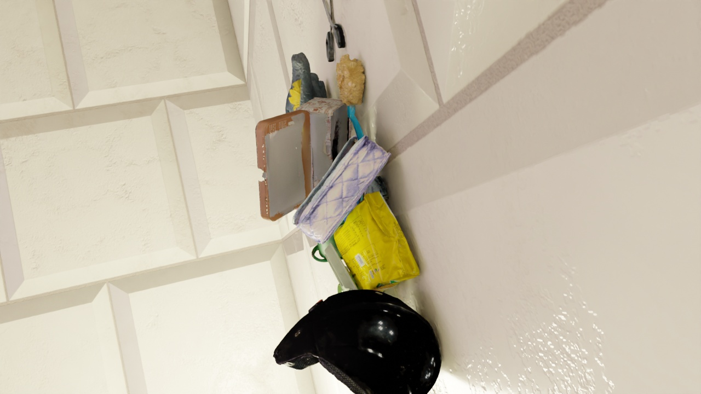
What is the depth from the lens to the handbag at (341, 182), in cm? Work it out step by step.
Edge pixels: (375, 142), (306, 235)
Physical span across the line of sight ~ 19.6 cm
Span in the image = sqrt((375 - 306)**2 + (235 - 142)**2) = 116 px
Focal length ~ 500 px
Distance = focal length * physical span / span in the image = 500 * 19.6 / 116 = 84.5 cm
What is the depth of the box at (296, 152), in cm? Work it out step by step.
Edge pixels: (339, 100), (262, 217)
Physical span across the line of sight ~ 26.1 cm
Span in the image = sqrt((339 - 262)**2 + (217 - 100)**2) = 140 px
Distance = focal length * physical span / span in the image = 500 * 26.1 / 140 = 93.2 cm
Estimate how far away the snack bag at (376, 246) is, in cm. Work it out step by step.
Edge pixels: (365, 194), (408, 279)
Physical span across the line of sight ~ 17.4 cm
Span in the image = sqrt((408 - 365)**2 + (279 - 194)**2) = 95 px
Distance = focal length * physical span / span in the image = 500 * 17.4 / 95 = 91.6 cm
